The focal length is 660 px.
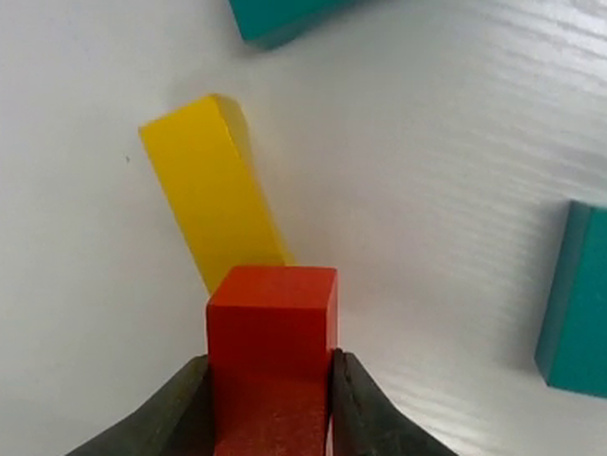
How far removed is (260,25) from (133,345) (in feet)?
0.373

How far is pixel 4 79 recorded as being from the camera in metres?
0.219

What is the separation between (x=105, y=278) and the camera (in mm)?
222

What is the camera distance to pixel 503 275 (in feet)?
0.647

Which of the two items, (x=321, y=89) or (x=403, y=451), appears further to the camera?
(x=321, y=89)

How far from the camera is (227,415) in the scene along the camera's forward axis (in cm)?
14.3

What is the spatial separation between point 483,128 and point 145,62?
0.344 feet

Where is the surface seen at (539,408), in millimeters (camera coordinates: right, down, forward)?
(73, 56, 200)

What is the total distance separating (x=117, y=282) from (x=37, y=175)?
1.75 inches

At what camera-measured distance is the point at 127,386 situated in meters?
0.226

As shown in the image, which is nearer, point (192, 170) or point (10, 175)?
point (192, 170)

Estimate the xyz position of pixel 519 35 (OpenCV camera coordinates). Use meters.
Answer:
(0.060, -0.053, 0.188)

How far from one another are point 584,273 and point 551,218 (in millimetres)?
28

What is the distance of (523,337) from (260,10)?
0.397 feet

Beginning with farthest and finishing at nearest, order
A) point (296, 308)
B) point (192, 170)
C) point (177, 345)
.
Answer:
point (177, 345) → point (192, 170) → point (296, 308)

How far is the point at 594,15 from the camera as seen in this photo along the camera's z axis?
0.605 feet

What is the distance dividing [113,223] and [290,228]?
0.060 metres

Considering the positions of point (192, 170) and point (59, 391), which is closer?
point (192, 170)

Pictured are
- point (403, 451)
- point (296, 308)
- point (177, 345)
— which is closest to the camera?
point (403, 451)

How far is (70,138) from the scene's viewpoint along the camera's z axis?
0.217 metres

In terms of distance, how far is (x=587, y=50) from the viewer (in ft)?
0.609

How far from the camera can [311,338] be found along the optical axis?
0.137 meters

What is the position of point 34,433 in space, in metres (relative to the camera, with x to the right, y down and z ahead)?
(-0.100, 0.076, 0.235)
